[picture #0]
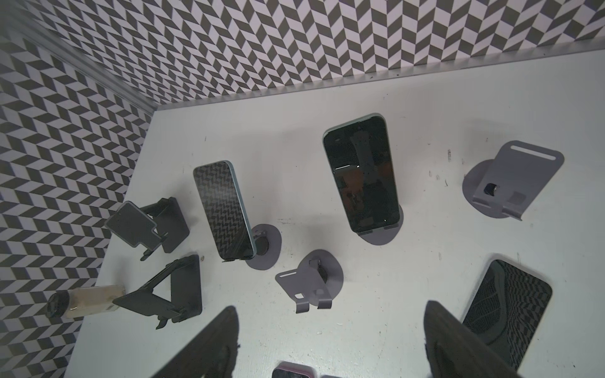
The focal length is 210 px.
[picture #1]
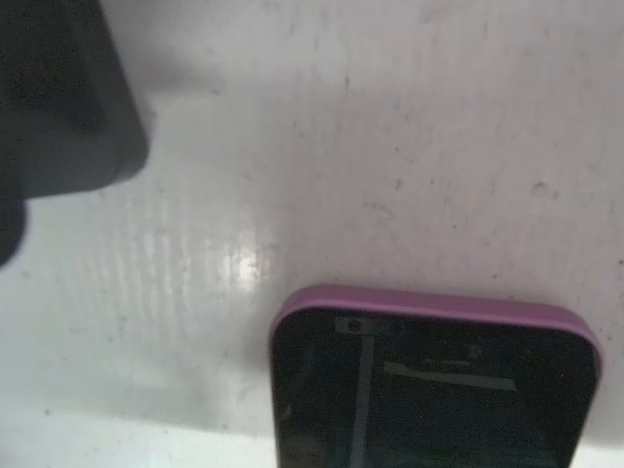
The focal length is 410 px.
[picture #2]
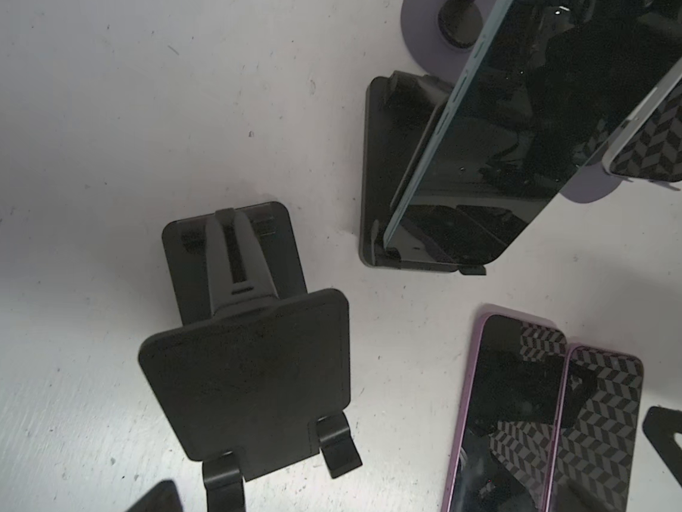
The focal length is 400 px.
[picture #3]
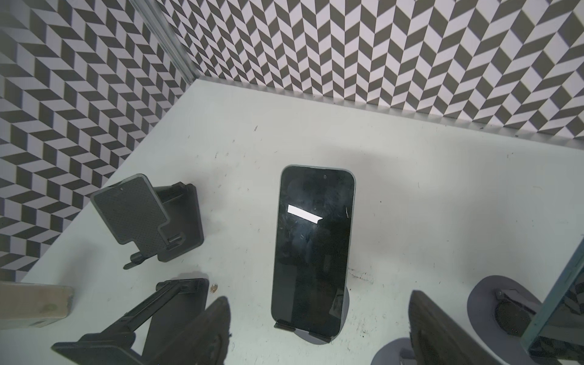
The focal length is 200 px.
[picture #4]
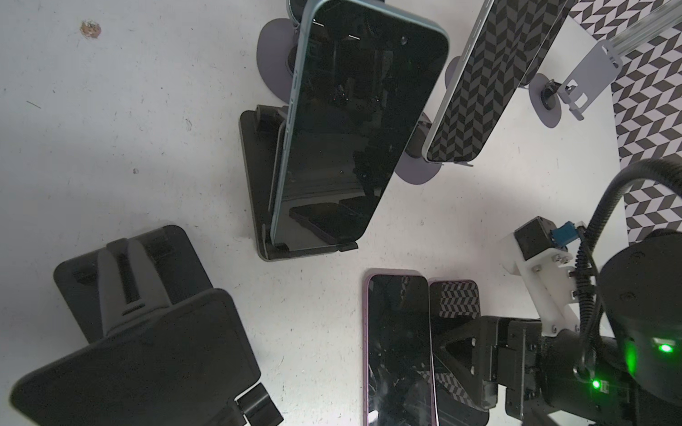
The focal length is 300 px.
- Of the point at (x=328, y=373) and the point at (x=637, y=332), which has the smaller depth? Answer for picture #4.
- Looks like the point at (x=637, y=332).
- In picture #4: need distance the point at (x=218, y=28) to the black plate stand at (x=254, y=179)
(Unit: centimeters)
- About 12.4 centimetres, straight-line.
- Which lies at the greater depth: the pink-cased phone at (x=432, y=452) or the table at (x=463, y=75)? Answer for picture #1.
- It's the pink-cased phone.
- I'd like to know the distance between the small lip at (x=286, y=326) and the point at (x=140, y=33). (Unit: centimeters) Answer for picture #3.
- That's roughly 62.2 centimetres.
